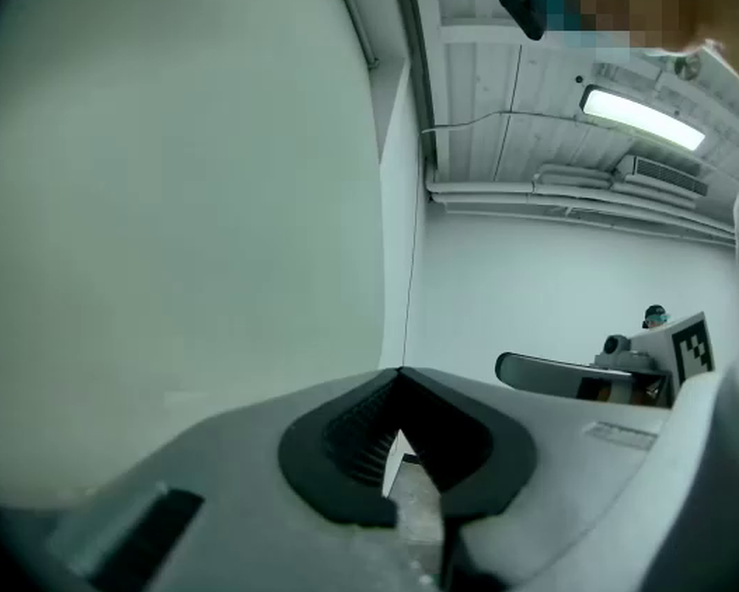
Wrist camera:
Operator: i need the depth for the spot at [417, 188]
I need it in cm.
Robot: 134.5 cm
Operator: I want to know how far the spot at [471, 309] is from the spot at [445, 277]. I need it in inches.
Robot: 15.9 in
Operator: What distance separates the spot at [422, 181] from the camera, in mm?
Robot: 1644 mm
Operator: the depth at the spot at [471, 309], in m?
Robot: 1.843 m
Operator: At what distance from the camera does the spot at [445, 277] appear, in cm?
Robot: 197.7 cm
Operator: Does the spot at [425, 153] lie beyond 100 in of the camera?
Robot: no
